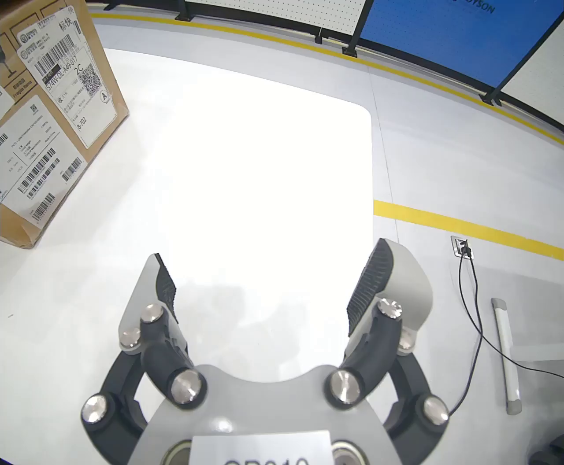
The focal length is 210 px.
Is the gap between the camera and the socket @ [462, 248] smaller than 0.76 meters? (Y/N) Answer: N
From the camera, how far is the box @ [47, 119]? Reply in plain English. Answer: The depth is 0.21 meters.
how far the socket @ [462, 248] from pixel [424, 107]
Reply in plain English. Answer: The distance is about 1.23 meters.
